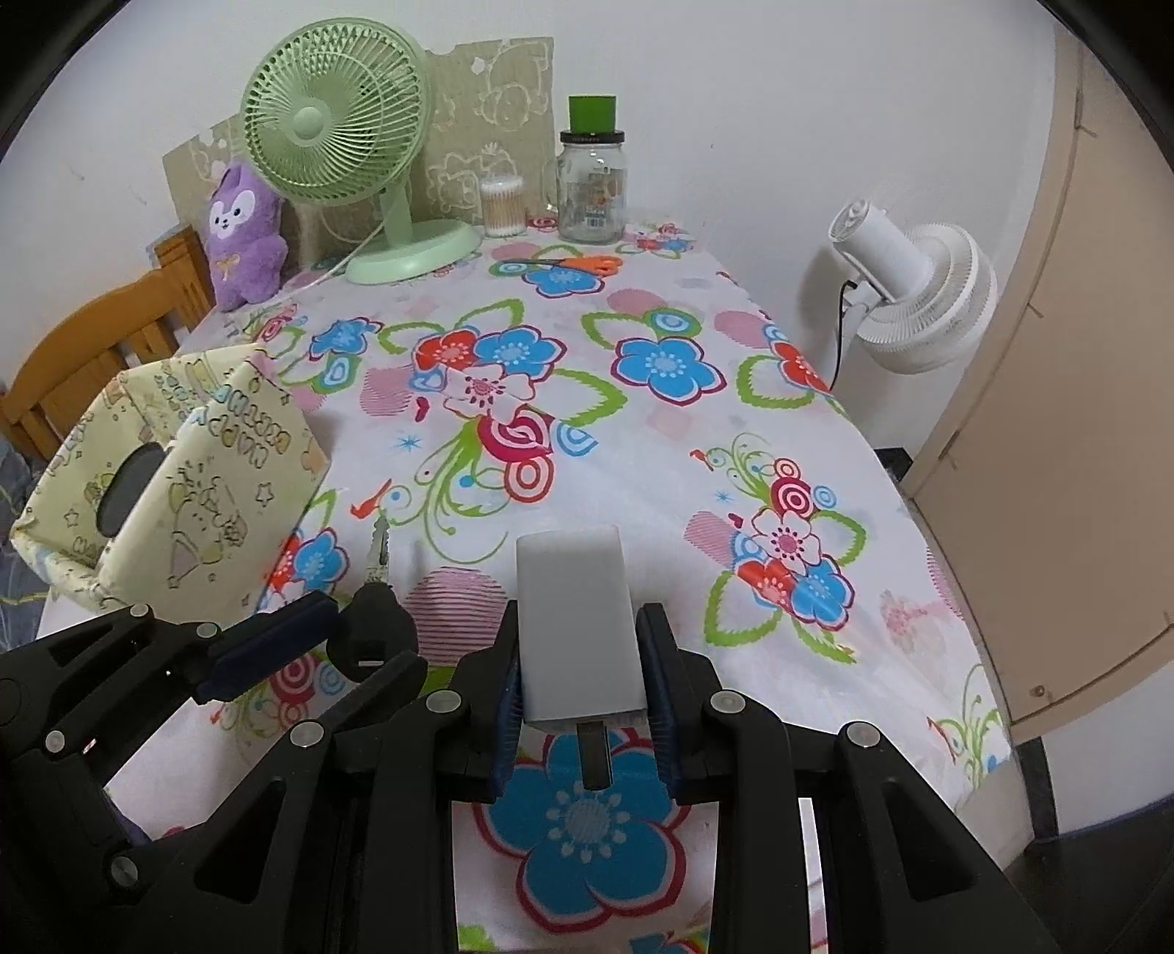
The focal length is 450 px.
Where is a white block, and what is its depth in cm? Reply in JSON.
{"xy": [577, 624], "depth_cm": 9.3}
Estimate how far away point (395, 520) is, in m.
0.23
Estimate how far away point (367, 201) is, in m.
0.47
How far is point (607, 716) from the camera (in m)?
0.09
